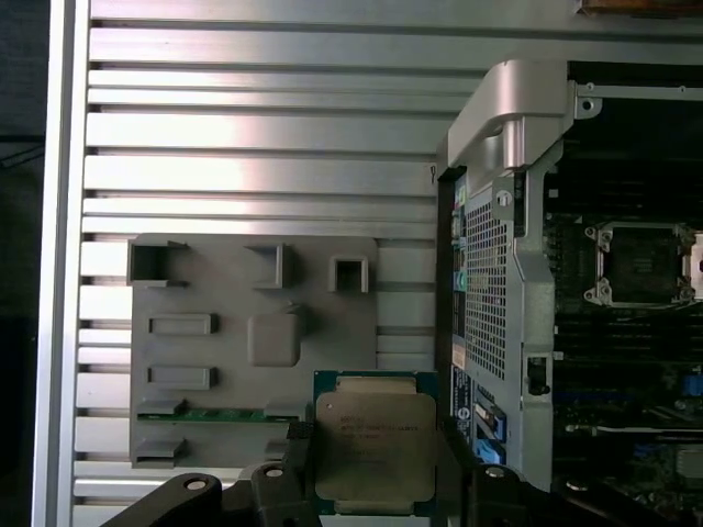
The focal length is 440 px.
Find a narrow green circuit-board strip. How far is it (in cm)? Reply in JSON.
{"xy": [225, 414], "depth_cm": 37.2}
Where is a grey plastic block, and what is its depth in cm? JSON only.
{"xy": [253, 345], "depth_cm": 25.0}
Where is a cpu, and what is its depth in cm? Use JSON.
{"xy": [372, 449], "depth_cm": 15.2}
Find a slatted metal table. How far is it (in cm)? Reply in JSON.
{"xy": [265, 133], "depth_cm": 40.2}
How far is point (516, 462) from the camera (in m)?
0.231
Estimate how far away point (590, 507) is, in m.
0.098
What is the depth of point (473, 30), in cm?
40.6
